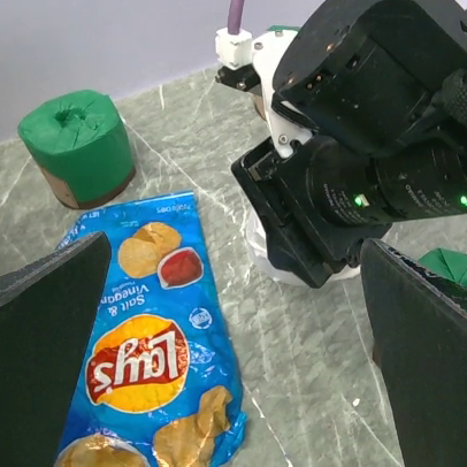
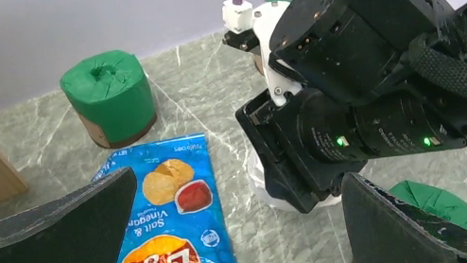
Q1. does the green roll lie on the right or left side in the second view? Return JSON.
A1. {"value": "left"}

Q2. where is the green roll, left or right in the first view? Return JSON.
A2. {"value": "left"}

